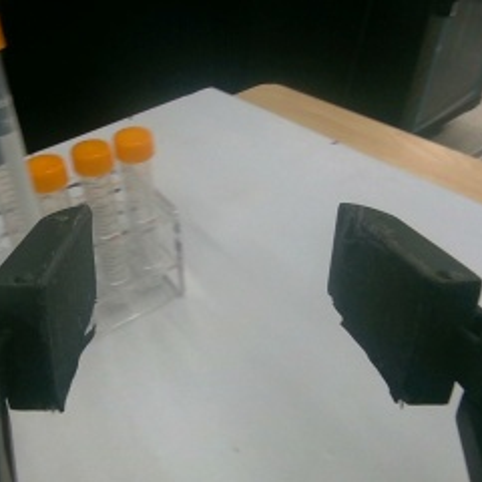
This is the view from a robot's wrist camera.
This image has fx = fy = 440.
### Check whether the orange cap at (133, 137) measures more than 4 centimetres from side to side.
no

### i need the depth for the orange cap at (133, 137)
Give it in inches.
8.8 inches

